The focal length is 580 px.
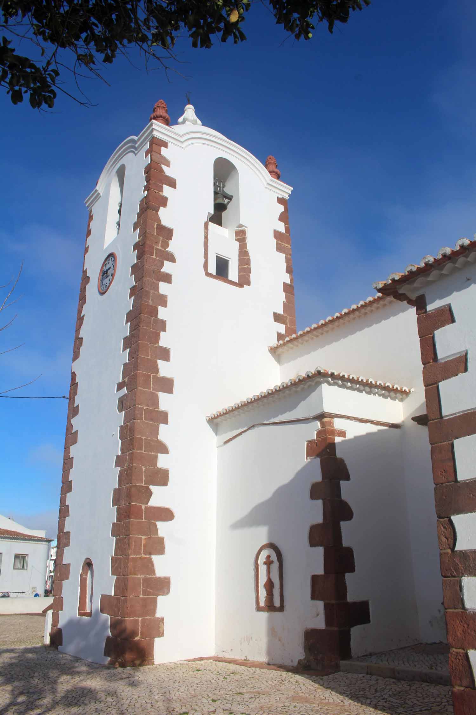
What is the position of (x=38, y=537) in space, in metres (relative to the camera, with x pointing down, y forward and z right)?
(9.41, 30.44, -10.44)

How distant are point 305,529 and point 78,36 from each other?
577 cm

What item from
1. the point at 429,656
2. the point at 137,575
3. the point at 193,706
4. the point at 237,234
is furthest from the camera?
the point at 237,234

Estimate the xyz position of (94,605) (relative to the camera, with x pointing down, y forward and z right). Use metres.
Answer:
(3.66, 8.62, -2.12)

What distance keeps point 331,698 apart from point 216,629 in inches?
138

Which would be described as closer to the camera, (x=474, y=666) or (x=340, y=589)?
(x=474, y=666)

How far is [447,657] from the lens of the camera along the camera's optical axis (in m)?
6.34

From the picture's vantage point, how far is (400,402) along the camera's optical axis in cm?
842

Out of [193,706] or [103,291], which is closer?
[193,706]

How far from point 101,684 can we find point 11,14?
21.9 feet

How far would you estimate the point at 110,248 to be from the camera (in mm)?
11391

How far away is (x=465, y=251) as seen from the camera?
4922mm

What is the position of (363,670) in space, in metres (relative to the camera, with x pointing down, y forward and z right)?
(3.31, 6.18, 1.33)

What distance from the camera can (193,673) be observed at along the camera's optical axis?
7.11 meters

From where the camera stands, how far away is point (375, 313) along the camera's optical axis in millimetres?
9445

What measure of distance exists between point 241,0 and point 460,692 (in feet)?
16.6

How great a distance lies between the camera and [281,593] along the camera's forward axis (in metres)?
7.45

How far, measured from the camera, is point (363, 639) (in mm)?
6777

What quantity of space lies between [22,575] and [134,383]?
82.2 ft

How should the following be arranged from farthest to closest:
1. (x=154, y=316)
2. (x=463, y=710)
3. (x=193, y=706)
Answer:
(x=154, y=316), (x=193, y=706), (x=463, y=710)

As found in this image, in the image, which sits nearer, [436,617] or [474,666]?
[474,666]

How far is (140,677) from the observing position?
23.0ft

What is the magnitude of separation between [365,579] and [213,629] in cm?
276
